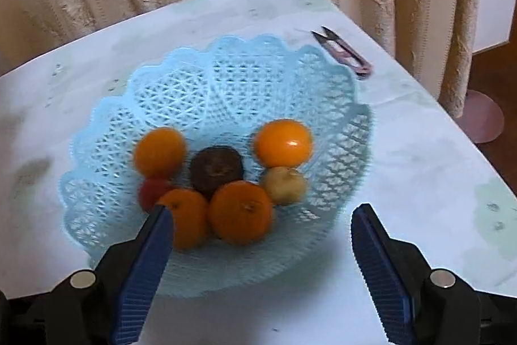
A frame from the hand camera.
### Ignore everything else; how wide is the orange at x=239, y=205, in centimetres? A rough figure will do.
4 centimetres

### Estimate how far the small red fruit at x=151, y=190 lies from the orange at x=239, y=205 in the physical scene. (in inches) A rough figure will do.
3 inches

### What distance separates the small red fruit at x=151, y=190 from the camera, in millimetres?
231 millimetres

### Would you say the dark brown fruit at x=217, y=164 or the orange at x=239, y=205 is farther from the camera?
the dark brown fruit

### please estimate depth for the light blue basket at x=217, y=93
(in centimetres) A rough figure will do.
30 centimetres

